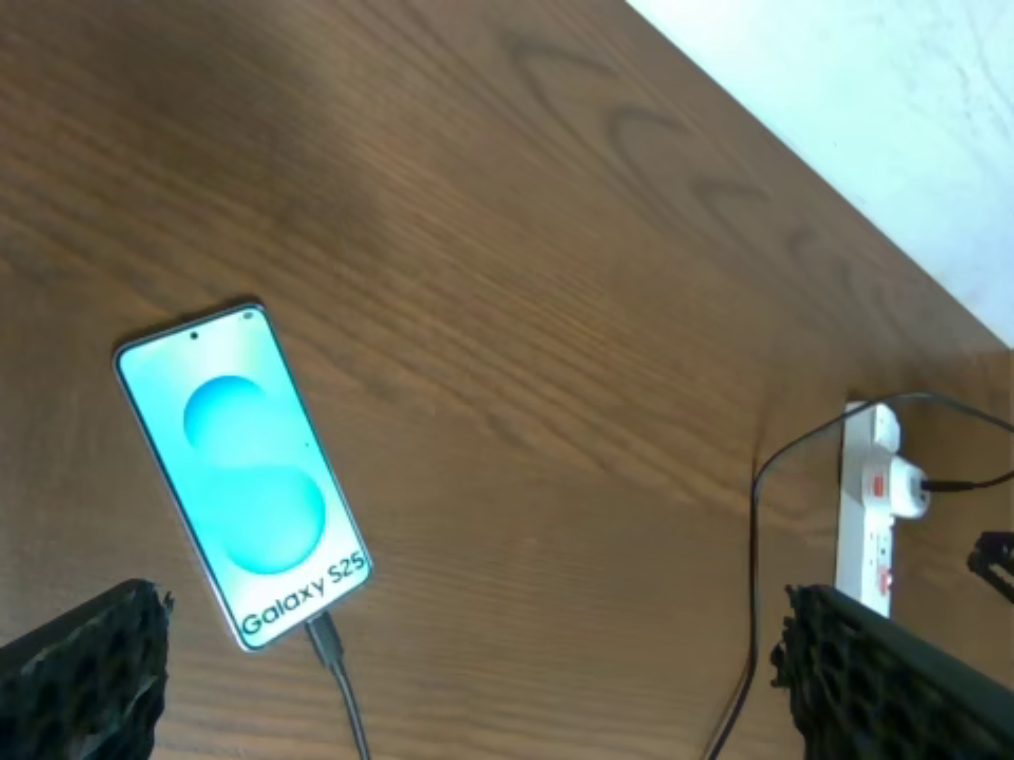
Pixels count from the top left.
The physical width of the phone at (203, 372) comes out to 3 in.
